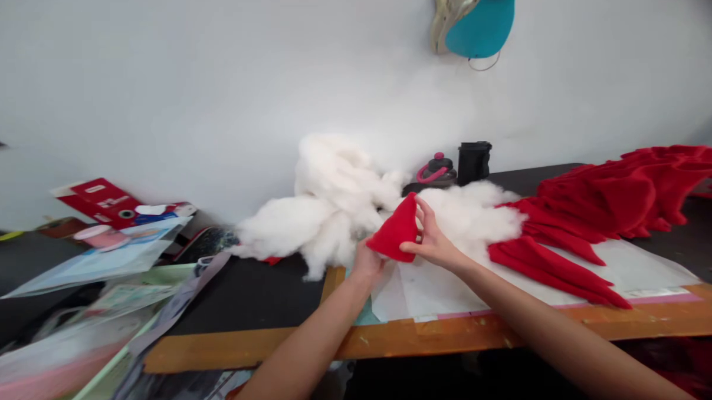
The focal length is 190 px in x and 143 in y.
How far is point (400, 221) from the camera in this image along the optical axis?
0.313m

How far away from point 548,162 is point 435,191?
1.901 ft

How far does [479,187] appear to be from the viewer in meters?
0.462

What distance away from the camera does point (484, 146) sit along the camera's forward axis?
494mm

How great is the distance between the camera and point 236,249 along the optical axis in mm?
502

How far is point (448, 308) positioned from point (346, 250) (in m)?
0.222

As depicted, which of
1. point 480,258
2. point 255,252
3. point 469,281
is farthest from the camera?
point 255,252

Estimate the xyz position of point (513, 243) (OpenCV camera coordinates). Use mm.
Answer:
(294, 107, 327)

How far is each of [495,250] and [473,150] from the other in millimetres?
374

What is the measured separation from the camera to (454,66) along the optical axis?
458 mm

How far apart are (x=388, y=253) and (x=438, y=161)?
1.544ft

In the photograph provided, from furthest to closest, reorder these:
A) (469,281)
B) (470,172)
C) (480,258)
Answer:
(470,172)
(480,258)
(469,281)

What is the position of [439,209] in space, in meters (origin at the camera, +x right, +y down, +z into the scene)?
(0.165, 0.024, 0.357)

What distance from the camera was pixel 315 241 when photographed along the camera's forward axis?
420 mm

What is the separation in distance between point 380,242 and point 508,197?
442mm

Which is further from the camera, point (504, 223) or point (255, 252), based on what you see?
point (255, 252)

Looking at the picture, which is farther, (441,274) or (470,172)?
(470,172)

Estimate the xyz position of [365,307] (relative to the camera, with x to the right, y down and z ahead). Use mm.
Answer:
(18, 250, 334)

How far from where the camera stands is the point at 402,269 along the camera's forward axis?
380 mm

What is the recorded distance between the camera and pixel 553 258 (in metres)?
0.300

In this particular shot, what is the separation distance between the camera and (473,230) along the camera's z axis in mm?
347

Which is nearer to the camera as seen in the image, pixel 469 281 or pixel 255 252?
pixel 469 281

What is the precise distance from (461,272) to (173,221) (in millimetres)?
981
